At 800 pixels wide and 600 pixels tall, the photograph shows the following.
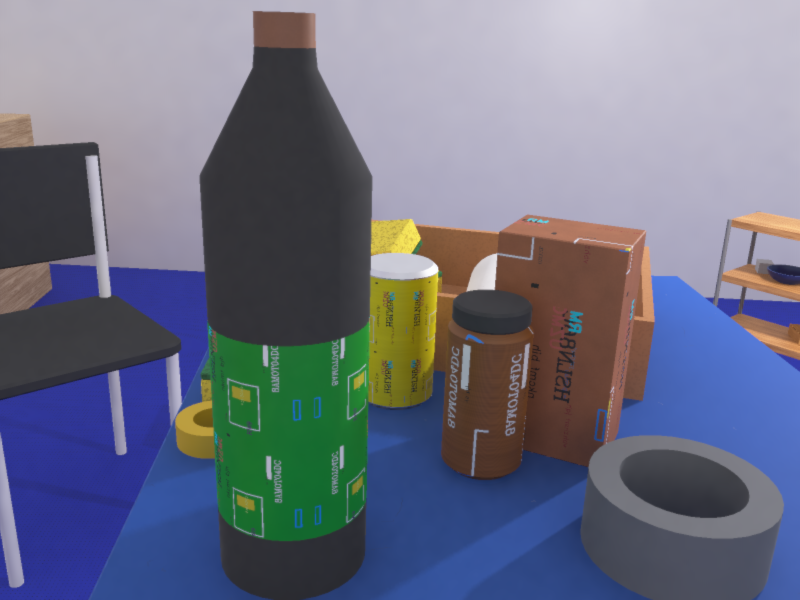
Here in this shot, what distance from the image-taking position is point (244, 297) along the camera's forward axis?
376 millimetres

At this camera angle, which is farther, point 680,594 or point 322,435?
point 680,594

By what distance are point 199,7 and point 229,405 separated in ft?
10.772

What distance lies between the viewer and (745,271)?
1.961 meters

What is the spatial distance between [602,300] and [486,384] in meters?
0.100

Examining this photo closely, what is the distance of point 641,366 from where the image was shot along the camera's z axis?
0.674 meters

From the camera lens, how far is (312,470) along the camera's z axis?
408mm

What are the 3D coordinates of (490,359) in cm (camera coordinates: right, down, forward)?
(6.1, 4.0, 51.7)

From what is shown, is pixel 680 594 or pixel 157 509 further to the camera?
pixel 157 509

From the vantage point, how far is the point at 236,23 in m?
3.321

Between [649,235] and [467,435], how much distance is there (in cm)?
317.5

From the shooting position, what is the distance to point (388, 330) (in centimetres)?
62.5

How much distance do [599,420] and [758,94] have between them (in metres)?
3.184

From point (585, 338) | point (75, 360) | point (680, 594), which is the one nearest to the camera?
point (680, 594)

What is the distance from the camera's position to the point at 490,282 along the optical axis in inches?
30.00

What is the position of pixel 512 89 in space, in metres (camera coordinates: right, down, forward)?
(0.487, -0.912, 3.330)

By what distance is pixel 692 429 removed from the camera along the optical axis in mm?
637

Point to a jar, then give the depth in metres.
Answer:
(486, 383), 0.523 metres
